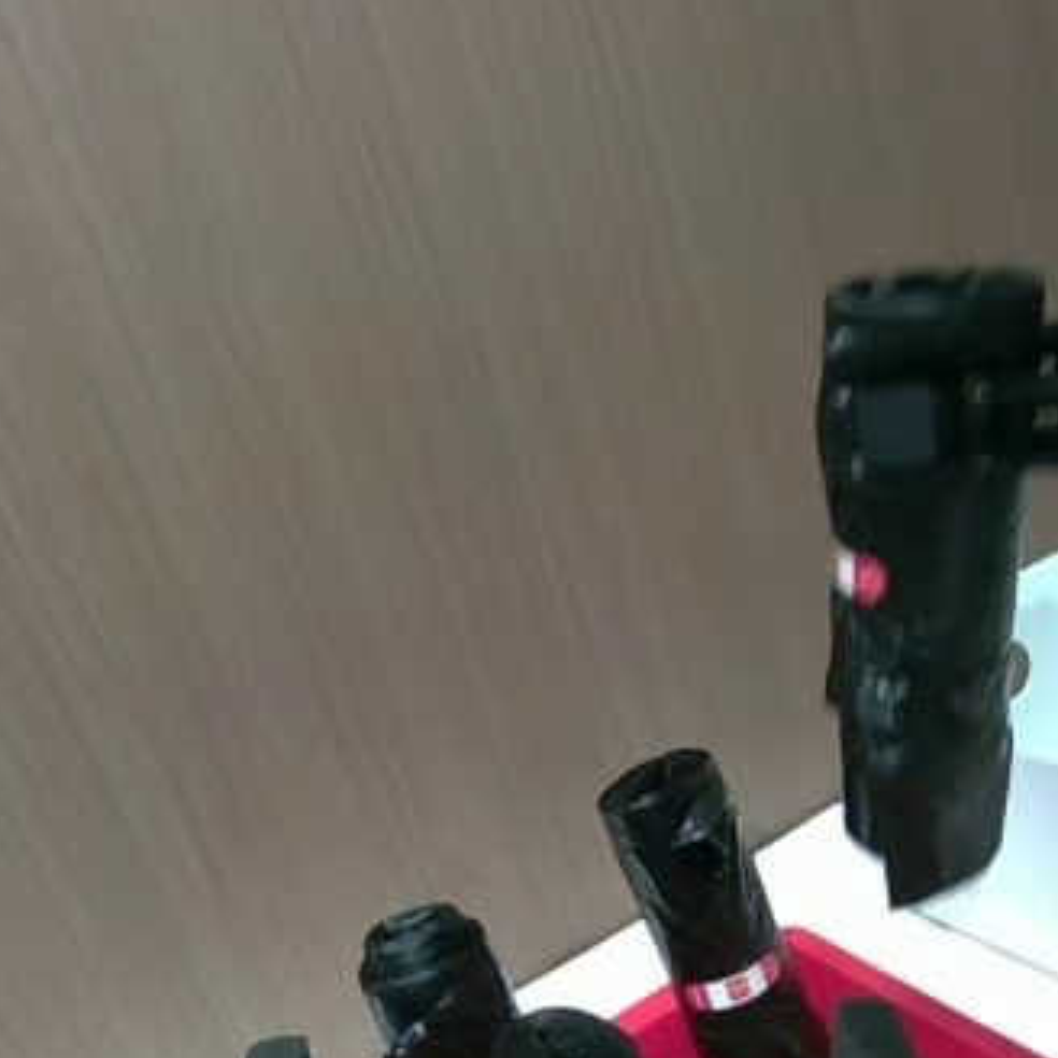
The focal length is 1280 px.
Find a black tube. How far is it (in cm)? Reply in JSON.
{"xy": [669, 814], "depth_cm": 41.0}
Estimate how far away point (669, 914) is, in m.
0.42
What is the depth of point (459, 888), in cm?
60.6
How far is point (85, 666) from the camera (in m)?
0.52
